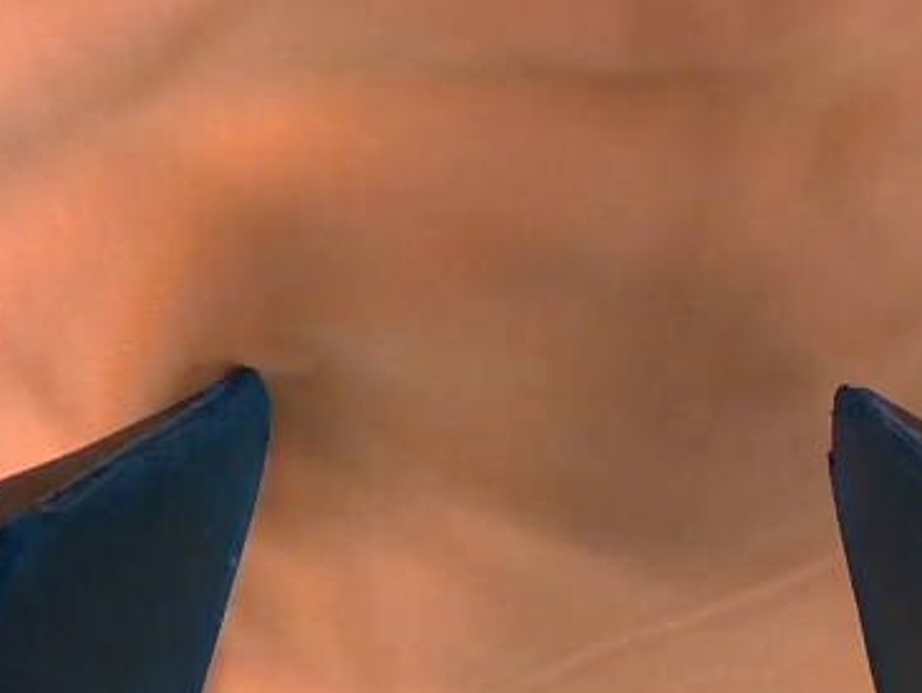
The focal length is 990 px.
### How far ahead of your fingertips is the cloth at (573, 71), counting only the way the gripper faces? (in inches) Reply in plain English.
Ignoring sideways offset, the cloth at (573, 71) is ahead of the fingertips along the gripper's axis by 1.1 inches.

